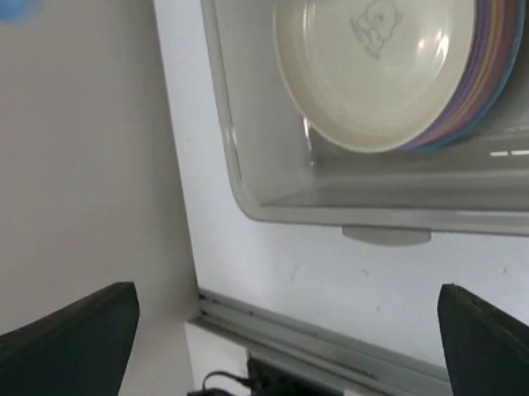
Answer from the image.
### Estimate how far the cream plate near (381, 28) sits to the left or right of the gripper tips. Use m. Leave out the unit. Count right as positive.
+0.063

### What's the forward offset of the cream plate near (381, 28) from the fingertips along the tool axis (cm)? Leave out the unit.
30.6

